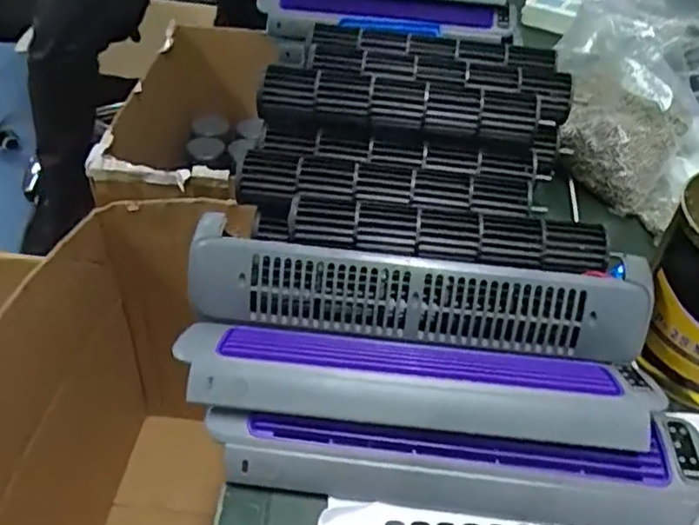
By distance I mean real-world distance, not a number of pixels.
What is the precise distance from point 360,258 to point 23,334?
518mm

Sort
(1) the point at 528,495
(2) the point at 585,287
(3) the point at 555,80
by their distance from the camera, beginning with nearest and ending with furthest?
(1) the point at 528,495 < (2) the point at 585,287 < (3) the point at 555,80

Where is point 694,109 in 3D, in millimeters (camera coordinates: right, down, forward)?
(346, -154, 643)

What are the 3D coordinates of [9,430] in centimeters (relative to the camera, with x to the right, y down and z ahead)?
(-41.6, 20.5, 78.2)

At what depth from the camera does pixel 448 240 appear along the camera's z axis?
44.3 centimetres

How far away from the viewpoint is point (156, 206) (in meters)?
0.83

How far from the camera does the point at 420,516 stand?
37.0 centimetres

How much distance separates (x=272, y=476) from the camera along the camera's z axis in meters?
0.37

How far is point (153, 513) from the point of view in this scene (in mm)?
952

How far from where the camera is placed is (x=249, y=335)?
42.1 cm

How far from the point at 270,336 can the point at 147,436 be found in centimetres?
70.3

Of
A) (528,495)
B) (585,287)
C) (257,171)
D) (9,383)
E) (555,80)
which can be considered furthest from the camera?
(9,383)

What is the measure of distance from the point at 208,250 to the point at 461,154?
0.21 meters

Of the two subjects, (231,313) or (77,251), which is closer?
(231,313)

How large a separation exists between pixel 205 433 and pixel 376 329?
2.228 ft

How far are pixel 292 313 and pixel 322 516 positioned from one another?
0.13 meters

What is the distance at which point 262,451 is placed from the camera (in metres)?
0.37

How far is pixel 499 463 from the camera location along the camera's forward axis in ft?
1.23

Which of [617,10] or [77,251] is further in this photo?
[77,251]

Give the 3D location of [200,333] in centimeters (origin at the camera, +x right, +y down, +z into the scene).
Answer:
(-9.3, 4.4, 39.8)

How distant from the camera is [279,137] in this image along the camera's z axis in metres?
0.50

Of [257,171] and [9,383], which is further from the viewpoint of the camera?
[9,383]

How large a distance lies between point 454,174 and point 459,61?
0.355 ft
